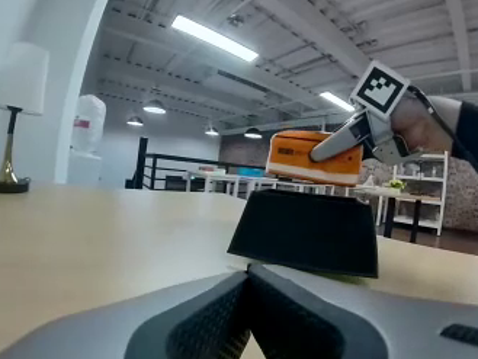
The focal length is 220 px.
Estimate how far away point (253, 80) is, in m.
3.875
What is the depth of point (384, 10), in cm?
201.9
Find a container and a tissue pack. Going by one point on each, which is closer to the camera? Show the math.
Container: at (305, 233), depth ≈ 29.1 cm
Tissue pack: at (291, 156), depth ≈ 37.1 cm
Compare the depths: 29.1 < 37.1
Answer: container
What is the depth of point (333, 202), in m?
0.321
